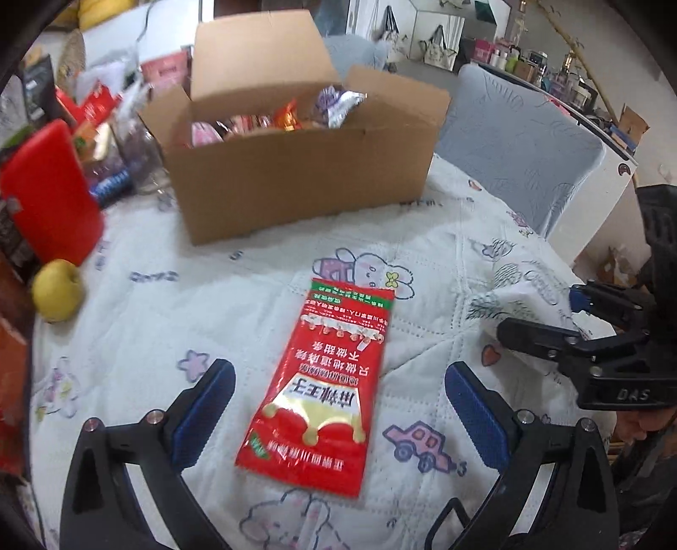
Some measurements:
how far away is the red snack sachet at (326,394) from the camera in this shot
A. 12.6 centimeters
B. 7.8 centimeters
A
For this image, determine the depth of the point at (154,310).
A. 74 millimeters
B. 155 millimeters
B
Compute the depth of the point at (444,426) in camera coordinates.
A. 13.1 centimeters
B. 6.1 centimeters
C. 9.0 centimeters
A
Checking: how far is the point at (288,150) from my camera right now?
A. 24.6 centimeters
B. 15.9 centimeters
B
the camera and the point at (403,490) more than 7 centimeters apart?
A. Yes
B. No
A
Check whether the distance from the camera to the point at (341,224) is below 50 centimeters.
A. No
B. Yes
B
